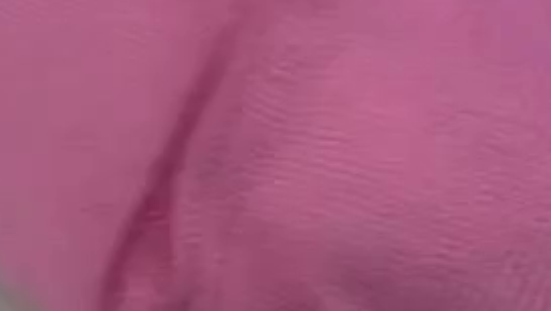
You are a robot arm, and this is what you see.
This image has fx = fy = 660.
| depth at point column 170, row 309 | 0.121 m |
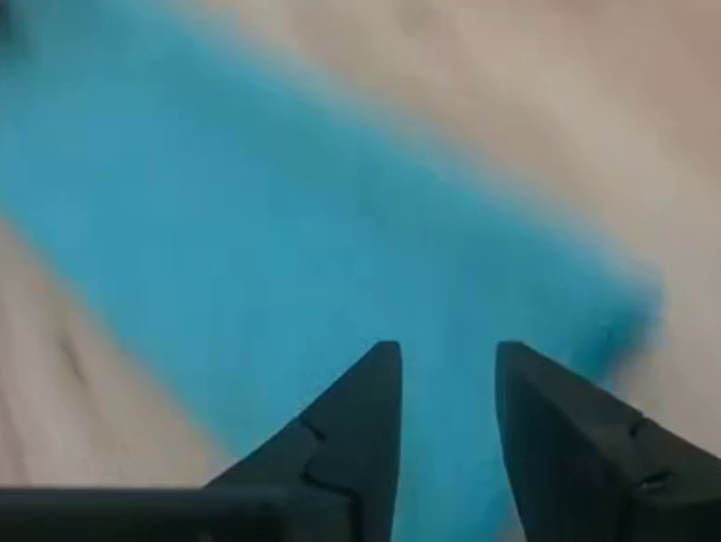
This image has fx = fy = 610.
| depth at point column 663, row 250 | 0.153 m |
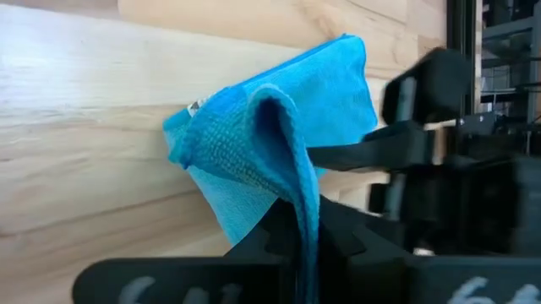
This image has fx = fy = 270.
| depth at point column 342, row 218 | 0.078 m |
